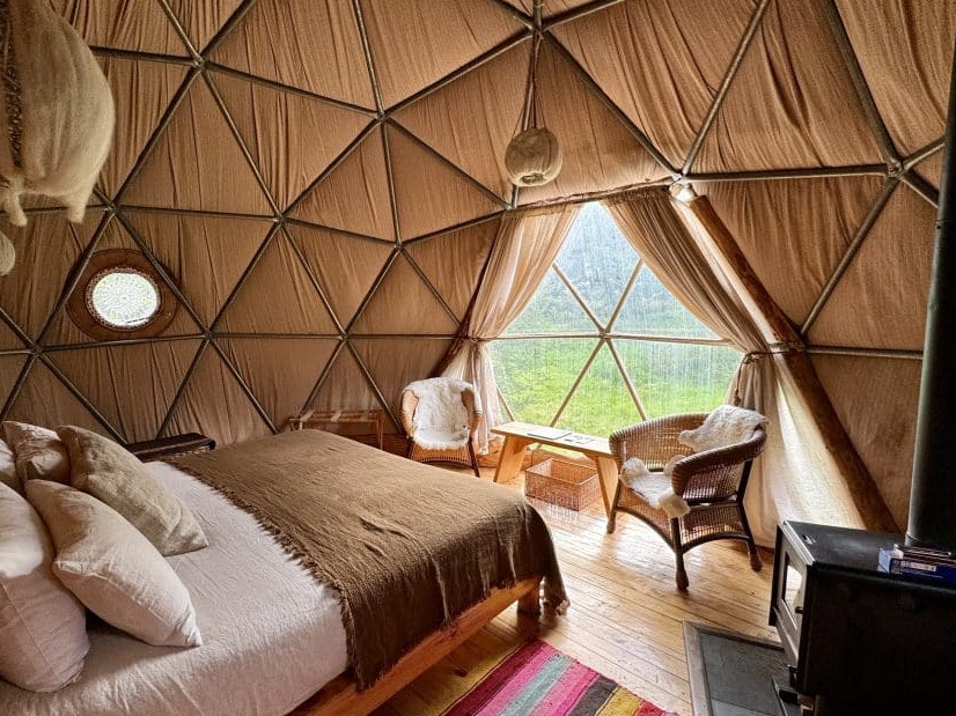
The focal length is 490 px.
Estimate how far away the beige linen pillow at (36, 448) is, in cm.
225.8
